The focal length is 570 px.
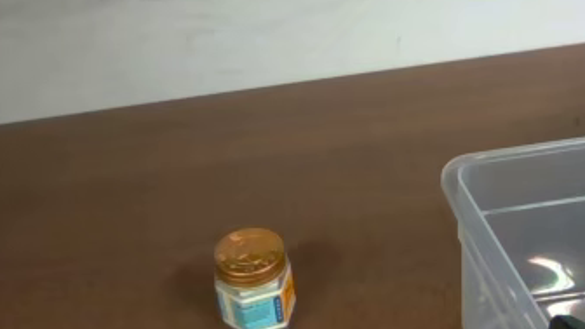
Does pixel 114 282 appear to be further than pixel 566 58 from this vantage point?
No

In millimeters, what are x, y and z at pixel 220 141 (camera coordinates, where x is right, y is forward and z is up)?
(-70, 539, 22)

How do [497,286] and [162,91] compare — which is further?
[162,91]

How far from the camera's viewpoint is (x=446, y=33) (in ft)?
2.062

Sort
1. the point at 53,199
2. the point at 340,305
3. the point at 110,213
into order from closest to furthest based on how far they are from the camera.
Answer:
1. the point at 340,305
2. the point at 110,213
3. the point at 53,199

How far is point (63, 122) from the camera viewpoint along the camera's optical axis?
622 mm

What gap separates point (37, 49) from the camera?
0.602 m

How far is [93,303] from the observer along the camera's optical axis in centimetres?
36.5

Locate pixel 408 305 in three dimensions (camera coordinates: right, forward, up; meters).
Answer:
(0.067, 0.334, -0.082)

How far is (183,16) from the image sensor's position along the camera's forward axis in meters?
0.597

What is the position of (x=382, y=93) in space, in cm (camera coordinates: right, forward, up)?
(9.2, 59.0, 7.4)

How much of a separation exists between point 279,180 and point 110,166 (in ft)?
0.556

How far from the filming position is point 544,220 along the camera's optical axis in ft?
0.965

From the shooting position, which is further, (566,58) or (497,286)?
(566,58)

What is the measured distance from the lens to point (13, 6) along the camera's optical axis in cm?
57.8

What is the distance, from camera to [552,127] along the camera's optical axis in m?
0.490

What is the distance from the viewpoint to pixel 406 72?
0.627 meters

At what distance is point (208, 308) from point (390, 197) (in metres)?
0.162

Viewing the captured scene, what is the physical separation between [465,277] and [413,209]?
134 millimetres

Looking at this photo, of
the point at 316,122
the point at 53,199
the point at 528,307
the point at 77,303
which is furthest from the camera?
the point at 316,122

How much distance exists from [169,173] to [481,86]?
320 mm

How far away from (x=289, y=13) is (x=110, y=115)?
229 millimetres

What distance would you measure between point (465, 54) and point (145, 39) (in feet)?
1.171
